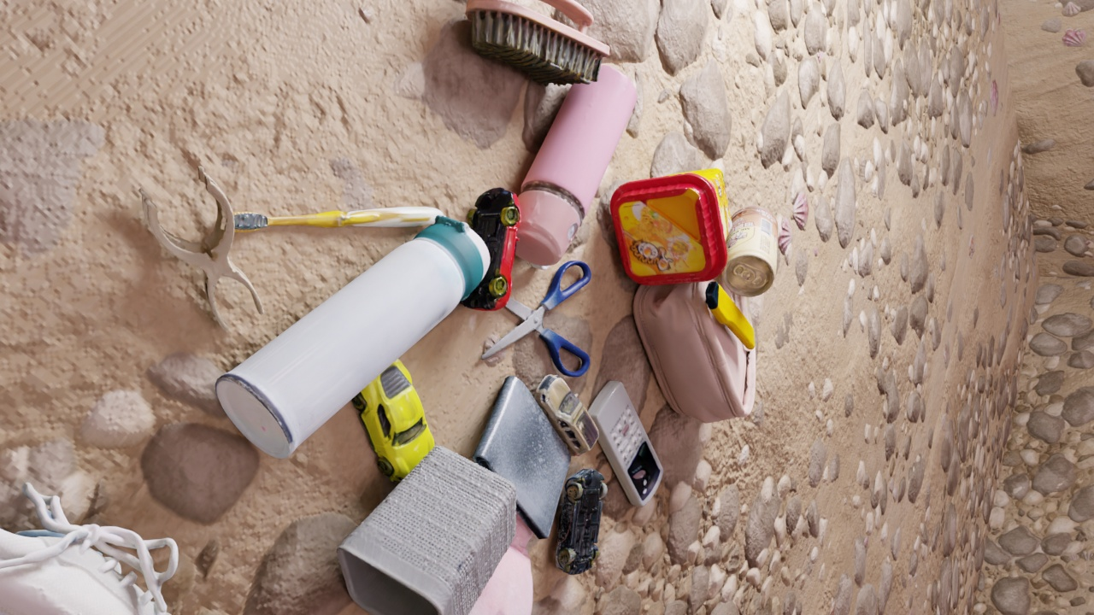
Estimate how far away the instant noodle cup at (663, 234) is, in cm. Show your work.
Edges: (612, 219), (729, 219)
True size across the line of sight ~ 12.7 cm
Size in the image = 729 - 612 = 117 px
Focal length ~ 780 px
Distance = focal length * true size / size in the image = 780 * 12.7 / 117 = 84.7 cm
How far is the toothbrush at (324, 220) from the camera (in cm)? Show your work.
Edges: (233, 220), (442, 215)
True size across the line of sight ~ 15.3 cm
Size in the image = sqrt((442 - 233)**2 + (220 - 215)**2) = 209 px
Distance = focal length * true size / size in the image = 780 * 15.3 / 209 = 57.1 cm
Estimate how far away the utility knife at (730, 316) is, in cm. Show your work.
Edges: (707, 285), (754, 348)
True size across the line of sight ~ 8.6 cm
Size in the image = sqrt((754 - 707)**2 + (348 - 285)**2) = 79 px
Distance = focal length * true size / size in the image = 780 * 8.6 / 79 = 84.9 cm
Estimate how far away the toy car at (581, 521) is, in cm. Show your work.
Edges: (587, 468), (573, 574)
True size across the line of sight ~ 10.7 cm
Size in the image = sqrt((587 - 573)**2 + (574 - 468)**2) = 107 px
Distance = focal length * true size / size in the image = 780 * 10.7 / 107 = 78.0 cm
